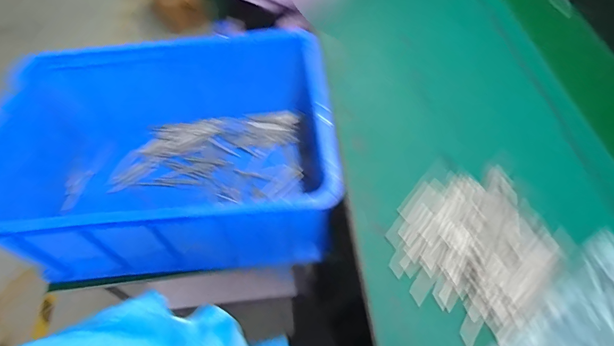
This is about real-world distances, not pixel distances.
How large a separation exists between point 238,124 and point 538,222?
2.202 feet

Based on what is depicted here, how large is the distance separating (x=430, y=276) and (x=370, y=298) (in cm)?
8.0

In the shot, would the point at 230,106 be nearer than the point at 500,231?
No

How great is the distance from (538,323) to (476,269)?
0.082 m

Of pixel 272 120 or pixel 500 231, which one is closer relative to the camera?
pixel 500 231

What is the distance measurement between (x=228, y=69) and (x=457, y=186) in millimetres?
575

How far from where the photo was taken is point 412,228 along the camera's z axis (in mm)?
504

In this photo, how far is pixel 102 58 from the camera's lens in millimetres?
775

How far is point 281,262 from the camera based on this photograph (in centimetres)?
76.3

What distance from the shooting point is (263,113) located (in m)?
0.929

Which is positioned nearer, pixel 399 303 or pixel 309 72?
pixel 399 303

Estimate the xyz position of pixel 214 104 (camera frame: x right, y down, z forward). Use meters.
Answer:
(-0.235, -0.175, 0.928)

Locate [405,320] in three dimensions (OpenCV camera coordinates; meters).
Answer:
(0.114, 0.173, 0.448)

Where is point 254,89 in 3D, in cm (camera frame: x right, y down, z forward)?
(-12.9, -20.4, 89.4)

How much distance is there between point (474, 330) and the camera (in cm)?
44.0

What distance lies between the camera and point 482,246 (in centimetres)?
48.1

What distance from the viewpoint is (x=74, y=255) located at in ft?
2.490

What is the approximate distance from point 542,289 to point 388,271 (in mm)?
180

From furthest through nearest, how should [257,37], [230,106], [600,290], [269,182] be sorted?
[230,106] → [269,182] → [257,37] → [600,290]

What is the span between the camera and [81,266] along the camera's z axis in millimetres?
767

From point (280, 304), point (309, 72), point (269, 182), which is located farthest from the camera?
point (280, 304)

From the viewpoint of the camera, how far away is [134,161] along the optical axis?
882mm

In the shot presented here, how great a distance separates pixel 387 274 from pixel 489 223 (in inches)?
5.96
